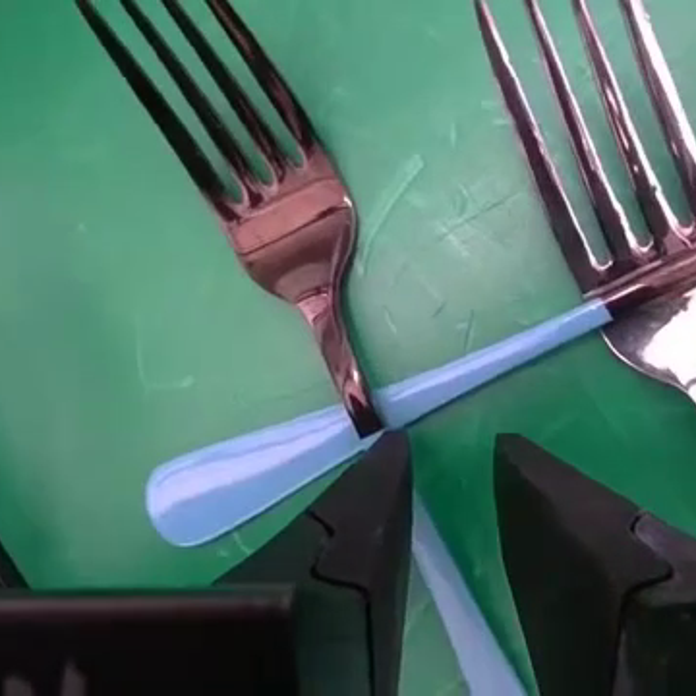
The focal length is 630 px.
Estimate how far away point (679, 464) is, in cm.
9.9
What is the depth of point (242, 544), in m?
0.119
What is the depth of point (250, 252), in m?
0.112
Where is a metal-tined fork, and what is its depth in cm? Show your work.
Location: (287, 211)
Endpoints: (220, 220), (325, 153)
Span in the image = √((325 - 220)² + (220 - 153)²) = 125 px
True span ≈ 2.2 cm
Distance from the camera = focal length × true span / span in the image = 630 × 2.2 / 125 = 11.1 cm
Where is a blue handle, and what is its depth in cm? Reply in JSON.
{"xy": [223, 482], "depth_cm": 11.9}
